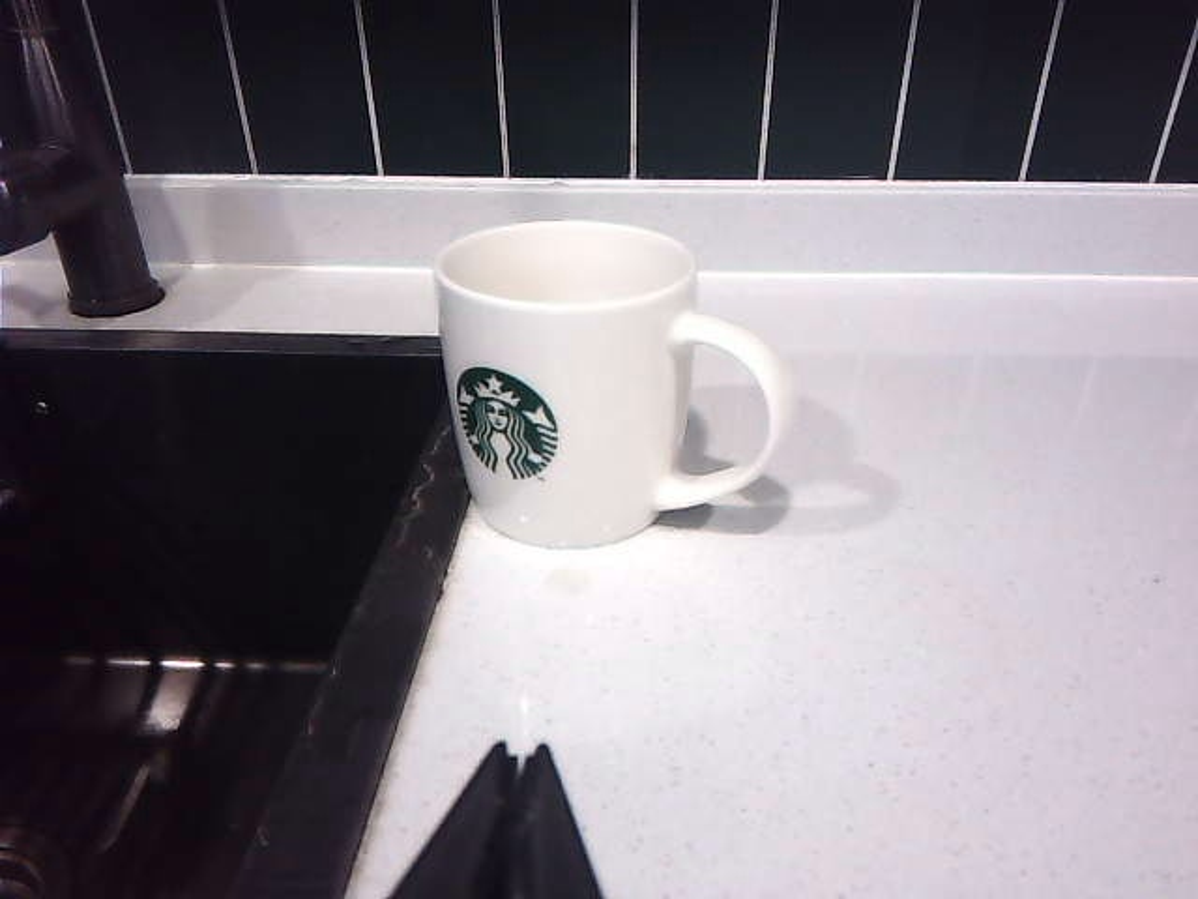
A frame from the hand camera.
I'd like to know the width of the white ceramic mug.
1: 10.6 cm
2: 4.9 cm
-> 1: 10.6 cm
I need to know which of the black rectangular sink and the white speckled worktop is farther from the camera.
1: the white speckled worktop
2: the black rectangular sink
-> 2: the black rectangular sink
